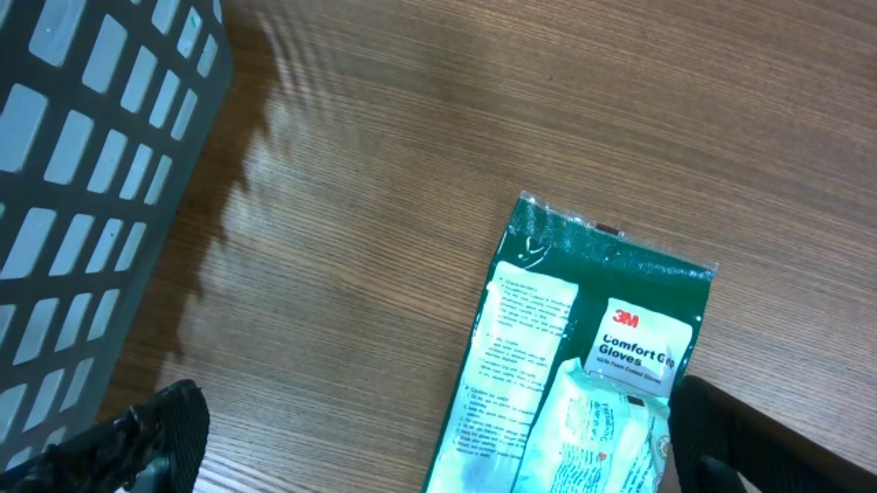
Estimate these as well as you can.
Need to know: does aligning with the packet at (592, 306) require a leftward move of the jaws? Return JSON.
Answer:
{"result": false}
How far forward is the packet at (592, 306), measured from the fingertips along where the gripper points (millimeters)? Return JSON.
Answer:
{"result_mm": 159}
